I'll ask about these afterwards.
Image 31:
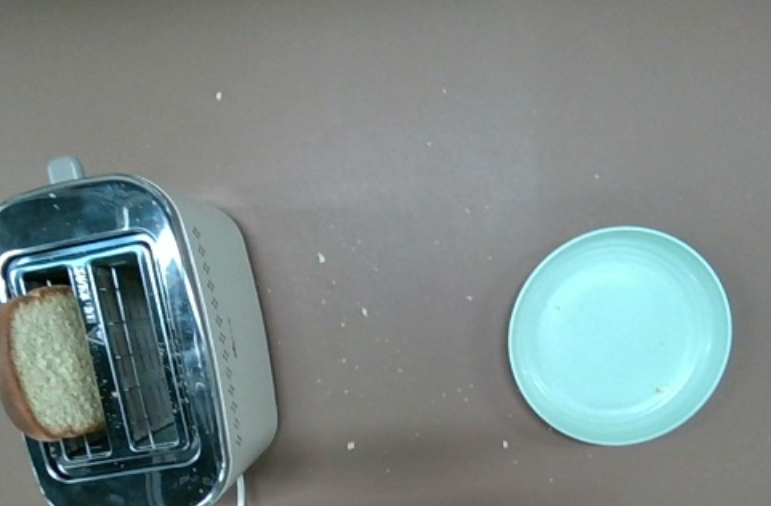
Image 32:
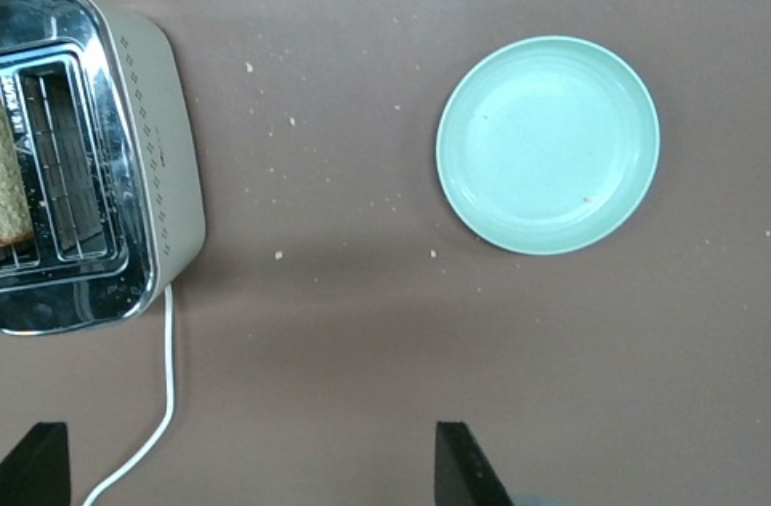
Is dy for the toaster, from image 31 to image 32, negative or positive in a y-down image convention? Negative.
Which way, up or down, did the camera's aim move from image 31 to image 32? Down.
